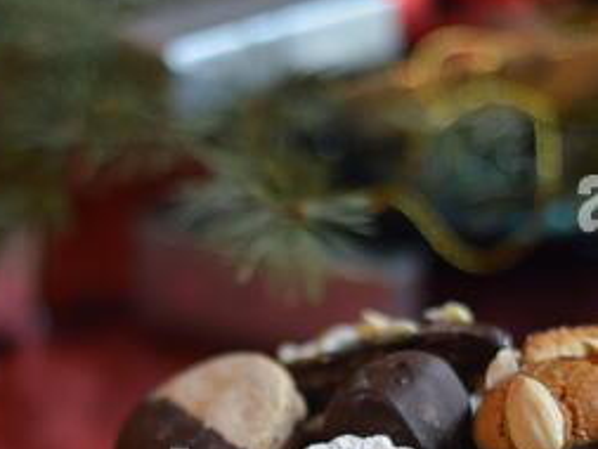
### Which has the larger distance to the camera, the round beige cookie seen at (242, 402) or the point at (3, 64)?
point at (3, 64)

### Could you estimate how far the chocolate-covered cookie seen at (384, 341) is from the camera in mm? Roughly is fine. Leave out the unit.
567

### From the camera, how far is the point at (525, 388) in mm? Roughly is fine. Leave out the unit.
519

